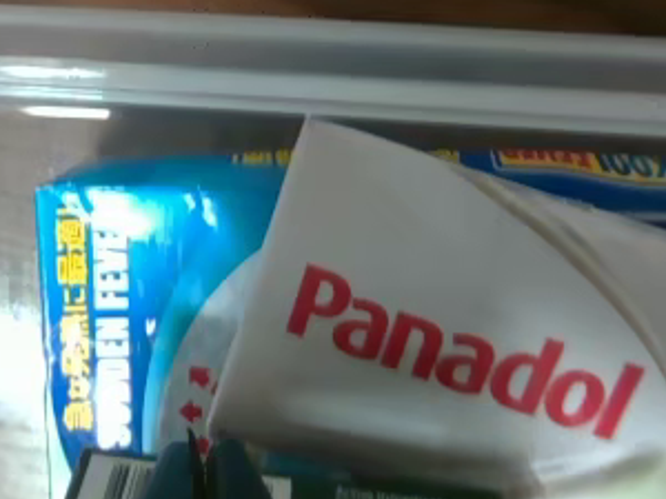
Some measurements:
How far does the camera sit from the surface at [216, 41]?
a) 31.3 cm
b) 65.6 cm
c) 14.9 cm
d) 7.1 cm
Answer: c)
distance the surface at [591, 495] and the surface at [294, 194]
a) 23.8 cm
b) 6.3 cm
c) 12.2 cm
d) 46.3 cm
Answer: b)
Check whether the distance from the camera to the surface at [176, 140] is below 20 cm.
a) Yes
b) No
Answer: a)
